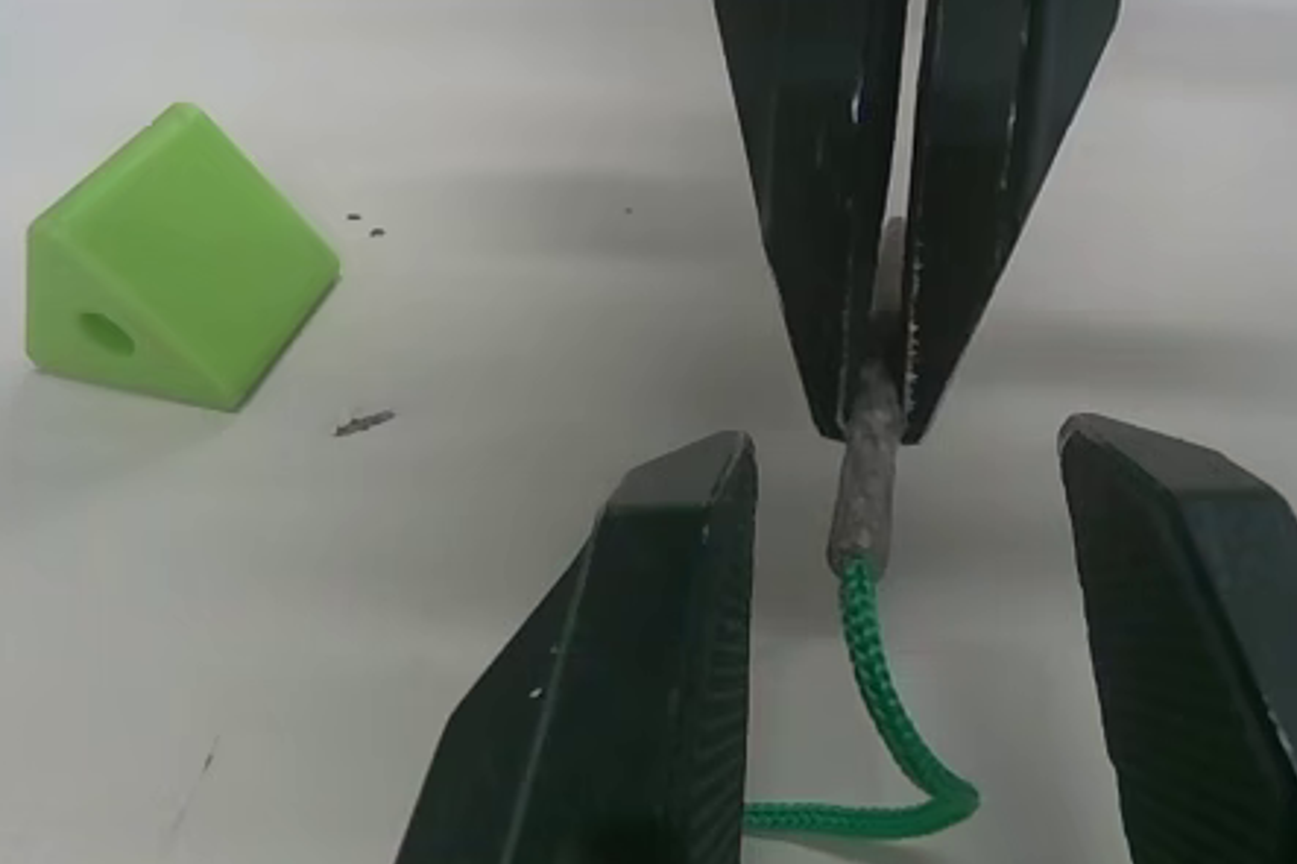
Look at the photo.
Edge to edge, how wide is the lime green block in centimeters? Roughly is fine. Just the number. 4
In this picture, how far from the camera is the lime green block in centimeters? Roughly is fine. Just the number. 15
